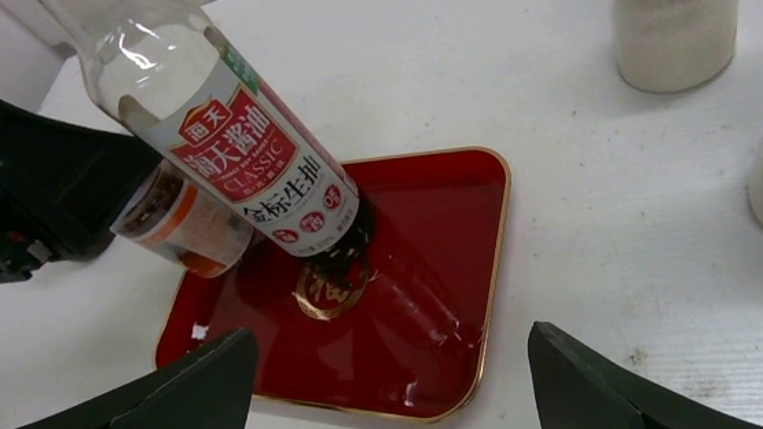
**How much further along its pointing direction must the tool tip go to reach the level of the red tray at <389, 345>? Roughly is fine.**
9 cm.

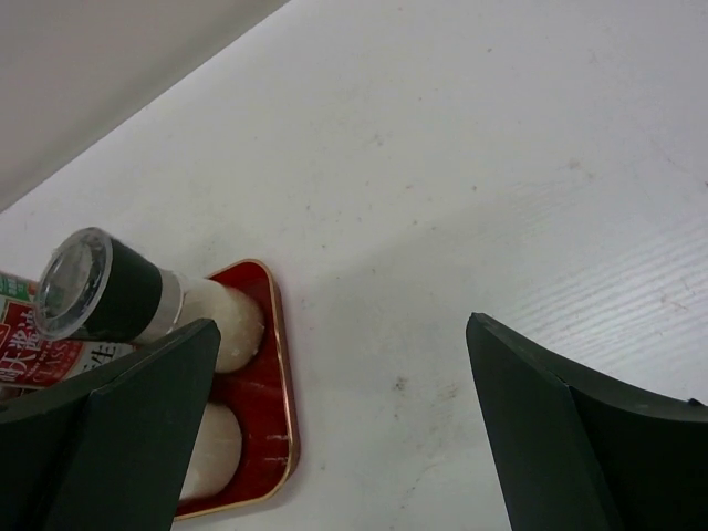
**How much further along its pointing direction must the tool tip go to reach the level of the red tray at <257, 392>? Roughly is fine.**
5 cm.

